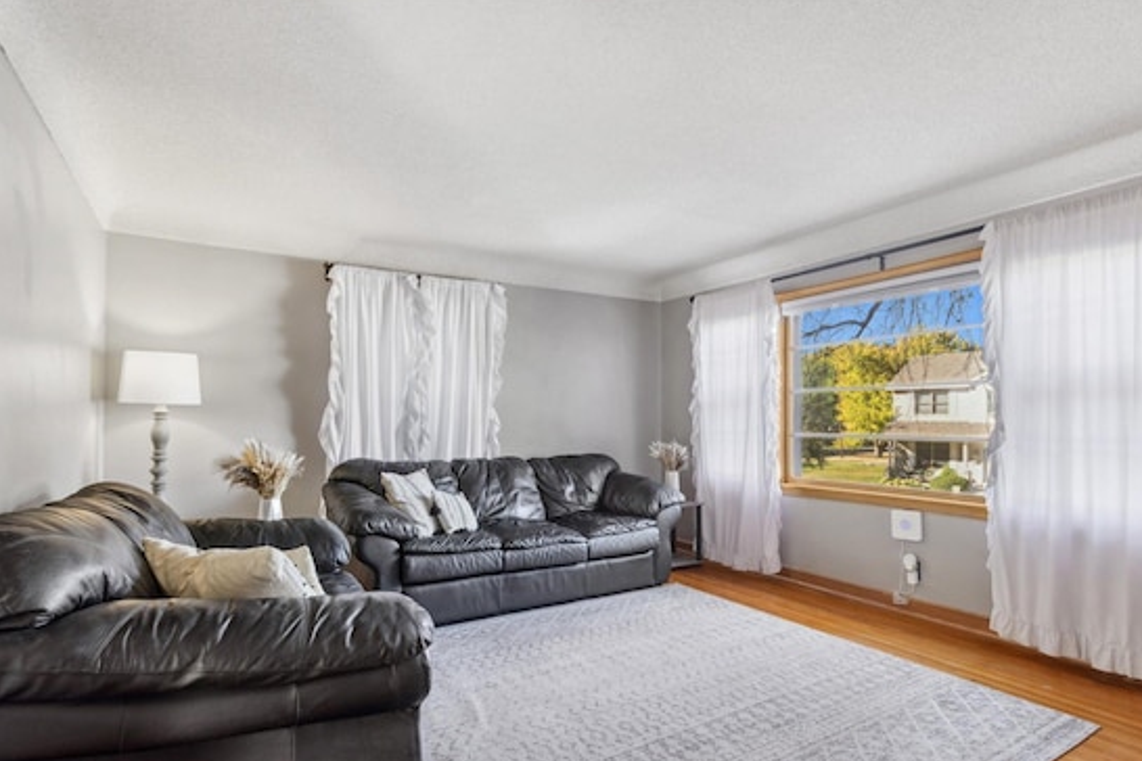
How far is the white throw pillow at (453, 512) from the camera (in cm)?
404.7
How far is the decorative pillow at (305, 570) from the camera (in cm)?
258.4
